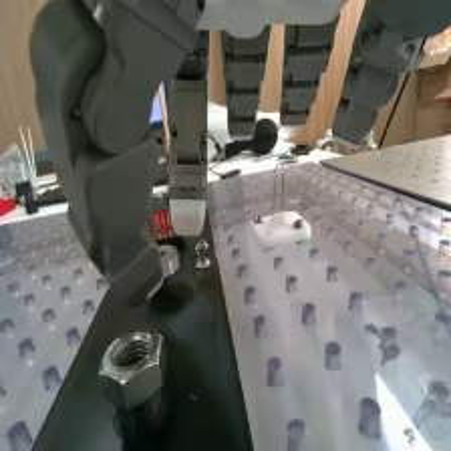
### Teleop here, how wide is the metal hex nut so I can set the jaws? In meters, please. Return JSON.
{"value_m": 0.019}

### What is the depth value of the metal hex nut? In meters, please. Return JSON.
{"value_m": 0.080}

